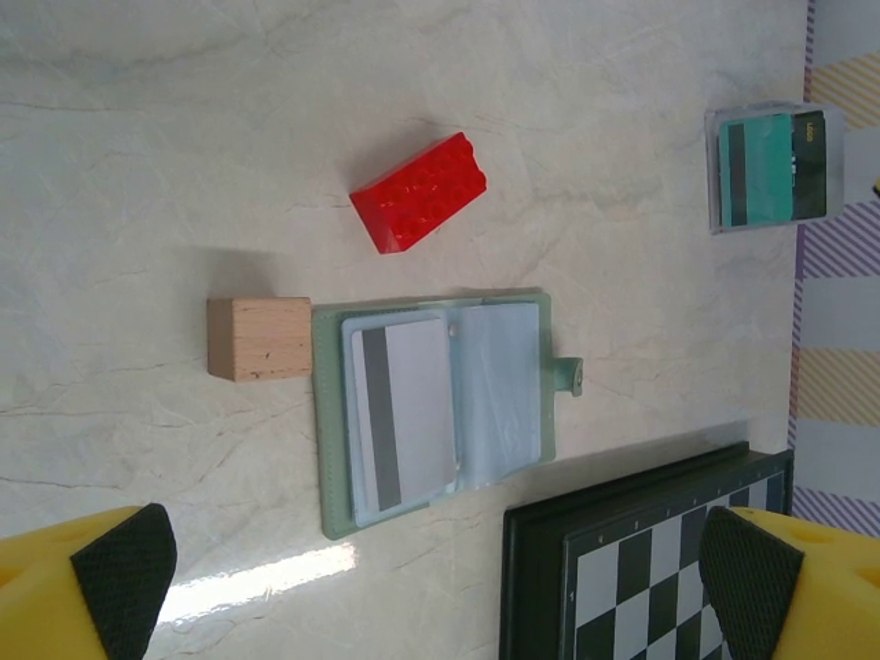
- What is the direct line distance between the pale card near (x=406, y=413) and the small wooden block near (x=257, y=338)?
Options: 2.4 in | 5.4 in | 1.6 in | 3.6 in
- 3.6 in
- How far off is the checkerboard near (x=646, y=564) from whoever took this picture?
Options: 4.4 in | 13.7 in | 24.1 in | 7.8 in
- 13.7 in
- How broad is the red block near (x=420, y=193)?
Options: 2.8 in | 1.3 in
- 1.3 in
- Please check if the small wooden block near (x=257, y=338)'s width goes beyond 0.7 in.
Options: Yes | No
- Yes
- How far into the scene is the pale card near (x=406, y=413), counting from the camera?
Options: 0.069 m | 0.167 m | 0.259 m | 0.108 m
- 0.259 m
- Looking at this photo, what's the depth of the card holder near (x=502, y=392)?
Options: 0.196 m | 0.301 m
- 0.301 m
